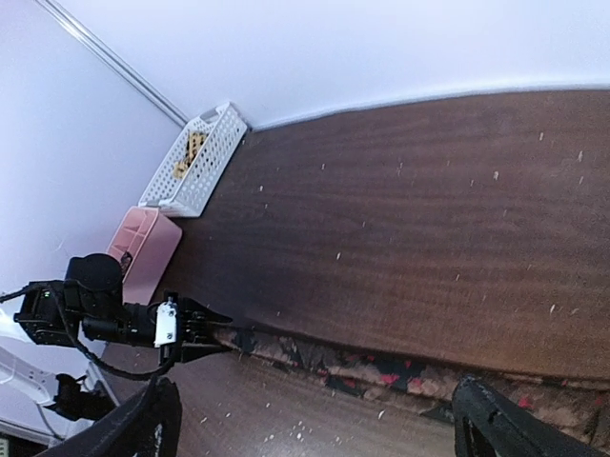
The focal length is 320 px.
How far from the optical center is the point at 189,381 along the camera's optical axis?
0.456m

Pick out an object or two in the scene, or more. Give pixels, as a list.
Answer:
- tie (381, 366)

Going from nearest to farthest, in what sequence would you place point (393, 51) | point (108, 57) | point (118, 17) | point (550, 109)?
point (550, 109)
point (393, 51)
point (118, 17)
point (108, 57)

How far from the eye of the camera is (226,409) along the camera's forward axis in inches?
15.27

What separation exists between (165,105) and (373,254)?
76.6 cm

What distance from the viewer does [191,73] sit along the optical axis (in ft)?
2.242

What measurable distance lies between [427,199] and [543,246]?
156 millimetres

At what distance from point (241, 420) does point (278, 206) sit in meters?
0.342

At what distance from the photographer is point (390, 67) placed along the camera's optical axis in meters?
0.478

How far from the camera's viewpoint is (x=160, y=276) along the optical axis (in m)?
0.656

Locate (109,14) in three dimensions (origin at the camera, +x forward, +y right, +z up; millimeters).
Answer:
(552, -478, 505)

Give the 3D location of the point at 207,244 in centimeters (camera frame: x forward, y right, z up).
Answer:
(61.7, -20.2, -3.5)

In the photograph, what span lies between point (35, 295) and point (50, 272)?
45.3 cm

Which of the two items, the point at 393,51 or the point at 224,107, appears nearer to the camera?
the point at 393,51

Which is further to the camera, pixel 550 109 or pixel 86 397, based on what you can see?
pixel 86 397

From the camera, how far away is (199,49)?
599 millimetres

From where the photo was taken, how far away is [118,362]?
0.608m

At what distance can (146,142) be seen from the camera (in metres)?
0.819
